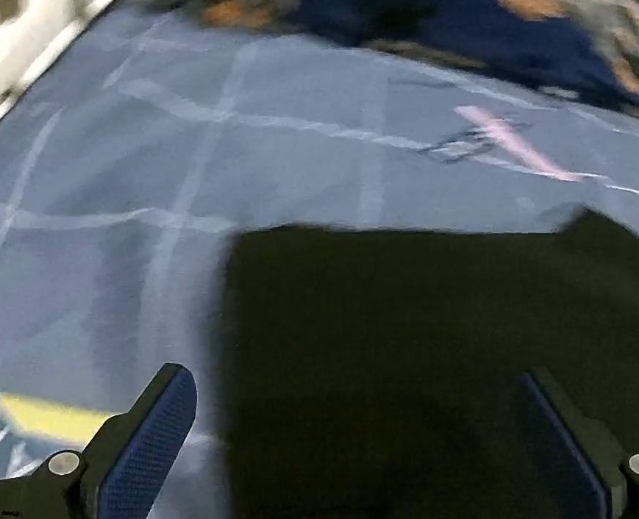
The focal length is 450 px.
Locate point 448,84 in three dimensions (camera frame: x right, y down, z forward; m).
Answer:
(0.127, -0.174, 0.414)

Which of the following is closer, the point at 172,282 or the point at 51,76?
the point at 172,282

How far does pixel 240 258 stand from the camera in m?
0.202

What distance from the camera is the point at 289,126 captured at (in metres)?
0.333

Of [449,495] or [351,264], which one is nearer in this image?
[449,495]

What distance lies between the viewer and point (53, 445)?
0.172 m

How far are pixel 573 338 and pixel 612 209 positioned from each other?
195mm

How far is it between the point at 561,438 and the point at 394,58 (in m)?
0.419

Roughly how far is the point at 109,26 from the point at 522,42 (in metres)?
0.444

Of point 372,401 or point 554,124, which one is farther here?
point 554,124

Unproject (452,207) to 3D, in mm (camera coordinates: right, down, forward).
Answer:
(94, -37, 310)

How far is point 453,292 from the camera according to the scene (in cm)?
21.9

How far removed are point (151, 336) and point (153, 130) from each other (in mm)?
163

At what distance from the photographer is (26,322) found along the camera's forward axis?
205 mm

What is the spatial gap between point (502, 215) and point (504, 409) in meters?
0.166

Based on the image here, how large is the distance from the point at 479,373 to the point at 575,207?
21.7cm

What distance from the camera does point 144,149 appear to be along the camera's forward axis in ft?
0.948

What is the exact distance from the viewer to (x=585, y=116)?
44.8 cm

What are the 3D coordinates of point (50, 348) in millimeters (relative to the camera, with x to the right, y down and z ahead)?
(-139, 46, 201)

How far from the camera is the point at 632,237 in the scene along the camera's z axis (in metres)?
0.301

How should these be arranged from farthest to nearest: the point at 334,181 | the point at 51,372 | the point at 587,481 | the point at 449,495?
the point at 334,181 → the point at 51,372 → the point at 449,495 → the point at 587,481

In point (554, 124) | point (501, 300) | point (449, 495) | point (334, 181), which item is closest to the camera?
point (449, 495)

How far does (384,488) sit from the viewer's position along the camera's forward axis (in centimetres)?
16.4
